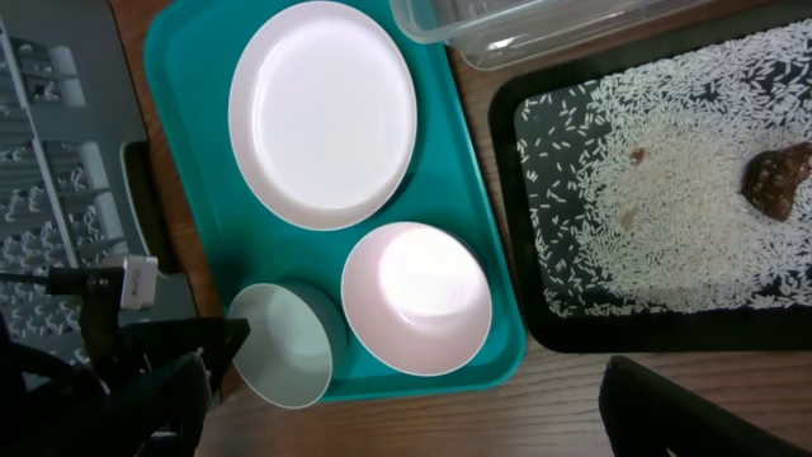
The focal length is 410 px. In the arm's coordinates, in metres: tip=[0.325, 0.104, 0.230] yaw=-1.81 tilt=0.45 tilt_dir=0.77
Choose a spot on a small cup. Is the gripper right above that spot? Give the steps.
Small cup: pixel (288, 356)
Spot straight below the gripper: (522, 218)
Offset right in the image ≈ -0.223 m
Offset up in the image ≈ -0.159 m
Image right, in the arm's axes = (cos(yaw), sin(yaw)) = (cos(-1.81), sin(-1.81)) = (-0.237, -0.972)
Image up, in the arm's axes = (-sin(yaw), cos(yaw)) = (0.972, -0.237)
Move = offset right * image right + offset up * image up = -0.223 * (-0.237, -0.972) + (-0.159) * (0.972, -0.237) = (-0.102, 0.254) m
Target = tip + move = (0.325, 0.104) + (-0.102, 0.254) = (0.223, 0.358) m
Length of the move = sqrt((-0.102)^2 + 0.254^2) = 0.274 m
Lined up (within 0.02 m)? 0.274 >= 0.02, so no
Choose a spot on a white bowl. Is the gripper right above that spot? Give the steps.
White bowl: pixel (415, 292)
Spot straight below the gripper: (522, 218)
Offset right in the image ≈ -0.084 m
Offset up in the image ≈ -0.070 m
Image right, in the arm's axes = (cos(yaw), sin(yaw)) = (cos(-1.81), sin(-1.81)) = (-0.237, -0.972)
Image up, in the arm's axes = (-sin(yaw), cos(yaw)) = (0.972, -0.237)
Move = offset right * image right + offset up * image up = -0.084 * (-0.237, -0.972) + (-0.070) * (0.972, -0.237) = (-0.048, 0.098) m
Target = tip + move = (0.325, 0.104) + (-0.048, 0.098) = (0.277, 0.202) m
Length of the move = sqrt((-0.048)^2 + 0.098^2) = 0.109 m
Lined up (within 0.02 m)? 0.109 >= 0.02, so no
